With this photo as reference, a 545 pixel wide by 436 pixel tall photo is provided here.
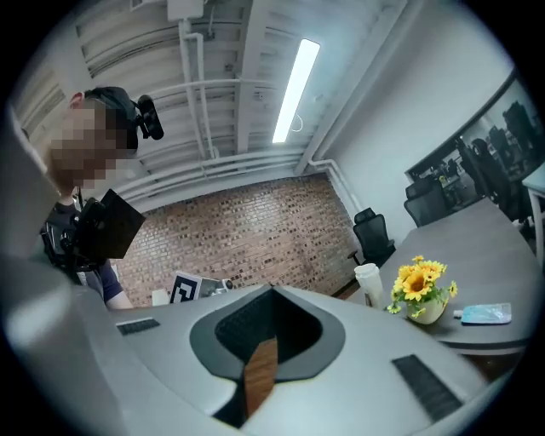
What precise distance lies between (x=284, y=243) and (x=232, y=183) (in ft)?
4.300

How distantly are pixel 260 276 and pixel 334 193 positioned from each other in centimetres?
219.0

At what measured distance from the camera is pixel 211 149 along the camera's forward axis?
4.783ft

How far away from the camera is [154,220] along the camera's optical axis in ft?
5.163

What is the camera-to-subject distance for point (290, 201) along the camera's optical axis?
223.3 centimetres

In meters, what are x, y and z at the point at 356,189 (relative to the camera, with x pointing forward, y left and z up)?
(2.120, -1.572, 0.530)

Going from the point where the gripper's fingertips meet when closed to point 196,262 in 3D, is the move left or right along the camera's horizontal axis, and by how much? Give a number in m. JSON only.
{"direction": "left", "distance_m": 1.024}

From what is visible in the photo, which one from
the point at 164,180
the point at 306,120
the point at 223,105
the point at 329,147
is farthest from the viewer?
the point at 329,147

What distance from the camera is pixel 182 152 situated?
1.621 metres

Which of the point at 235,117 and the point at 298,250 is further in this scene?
the point at 298,250

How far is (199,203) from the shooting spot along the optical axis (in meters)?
1.843

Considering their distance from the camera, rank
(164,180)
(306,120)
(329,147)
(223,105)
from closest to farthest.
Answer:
(223,105)
(164,180)
(306,120)
(329,147)

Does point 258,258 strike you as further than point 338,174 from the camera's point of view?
No

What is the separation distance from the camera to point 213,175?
1808 millimetres

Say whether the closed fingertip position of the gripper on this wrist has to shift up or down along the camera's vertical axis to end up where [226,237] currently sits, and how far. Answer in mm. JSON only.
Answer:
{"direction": "down", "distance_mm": 225}

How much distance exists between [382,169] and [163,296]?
132.58 inches

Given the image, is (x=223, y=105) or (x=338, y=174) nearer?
(x=223, y=105)

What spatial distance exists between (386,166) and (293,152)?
4.954 feet

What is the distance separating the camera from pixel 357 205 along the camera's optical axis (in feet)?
6.428

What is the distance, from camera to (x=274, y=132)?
132.5cm

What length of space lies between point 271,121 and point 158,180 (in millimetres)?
1920

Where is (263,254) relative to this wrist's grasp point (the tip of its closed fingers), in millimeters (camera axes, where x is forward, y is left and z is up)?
(1695, 118, -471)

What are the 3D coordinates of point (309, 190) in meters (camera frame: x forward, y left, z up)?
(2.431, -0.732, 0.540)

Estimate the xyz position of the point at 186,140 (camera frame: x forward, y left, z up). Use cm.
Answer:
(147.5, 123.6, 110.4)

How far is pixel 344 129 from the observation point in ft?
6.275

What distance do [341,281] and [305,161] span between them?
2186mm

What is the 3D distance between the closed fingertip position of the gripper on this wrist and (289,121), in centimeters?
161.6
